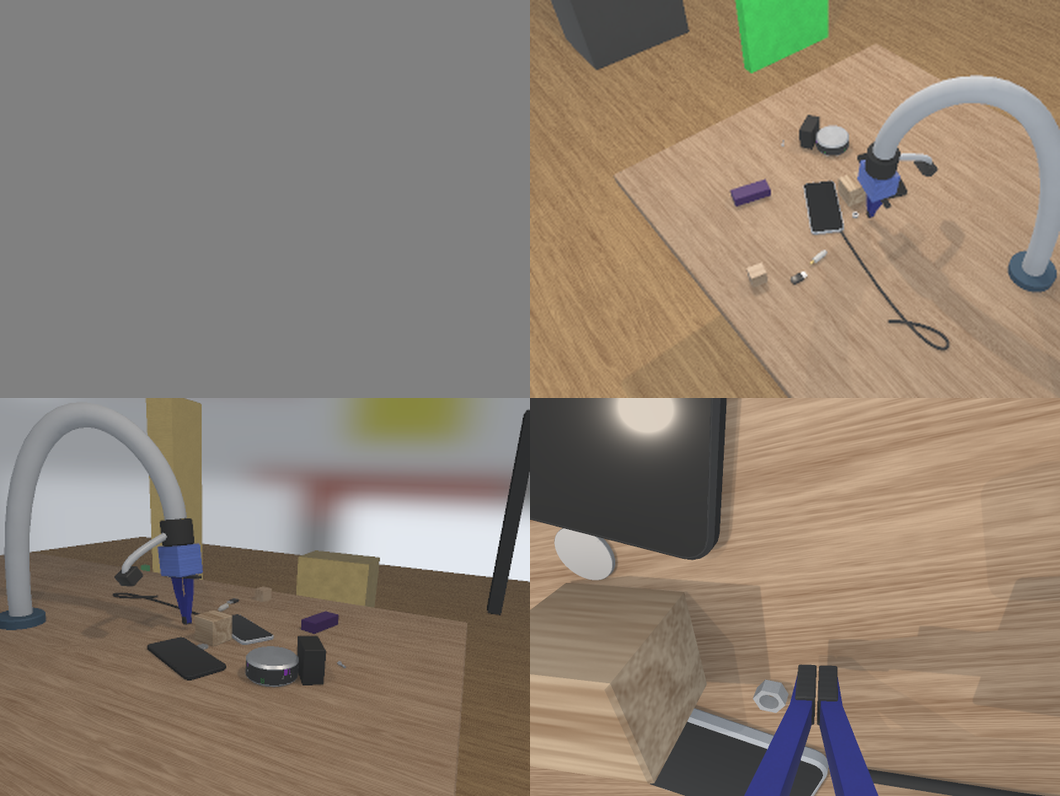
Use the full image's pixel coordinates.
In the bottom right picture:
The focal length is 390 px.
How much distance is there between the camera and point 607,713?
121mm

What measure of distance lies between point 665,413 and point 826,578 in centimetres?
7.1

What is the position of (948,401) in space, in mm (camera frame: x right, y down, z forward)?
(41, -52, 100)

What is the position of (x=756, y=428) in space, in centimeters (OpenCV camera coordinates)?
(-1.1, -4.9, 11.4)

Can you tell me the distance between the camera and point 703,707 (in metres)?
0.194

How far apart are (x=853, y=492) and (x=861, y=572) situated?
0.094ft

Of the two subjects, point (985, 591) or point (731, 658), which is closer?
point (985, 591)

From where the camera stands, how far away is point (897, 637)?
0.146m

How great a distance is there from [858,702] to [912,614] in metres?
0.054

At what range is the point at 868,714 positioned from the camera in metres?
0.173

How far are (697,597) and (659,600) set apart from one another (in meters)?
0.014

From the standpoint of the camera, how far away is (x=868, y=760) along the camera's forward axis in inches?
7.57

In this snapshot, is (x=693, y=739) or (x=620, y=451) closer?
(x=620, y=451)

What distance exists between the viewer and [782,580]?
0.142 meters

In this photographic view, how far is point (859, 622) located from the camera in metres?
0.146

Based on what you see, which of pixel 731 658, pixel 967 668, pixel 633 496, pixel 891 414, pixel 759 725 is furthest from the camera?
pixel 759 725

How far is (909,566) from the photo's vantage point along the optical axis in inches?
5.05
